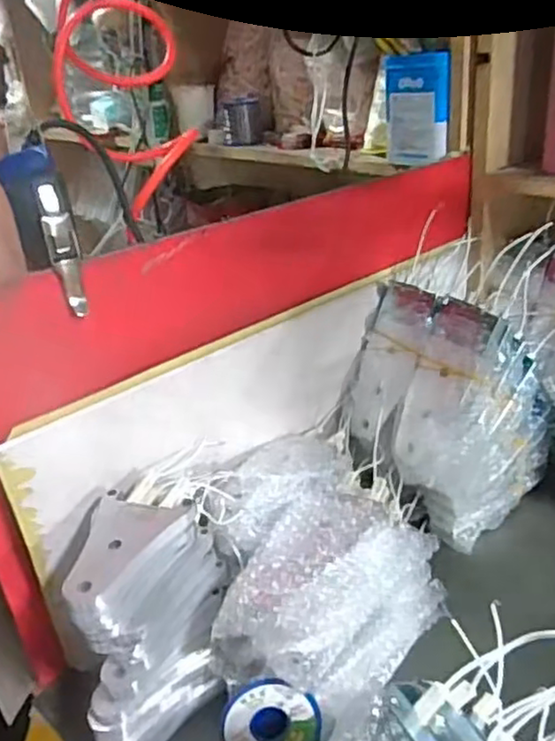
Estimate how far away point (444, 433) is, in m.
0.583
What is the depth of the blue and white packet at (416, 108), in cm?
71.2
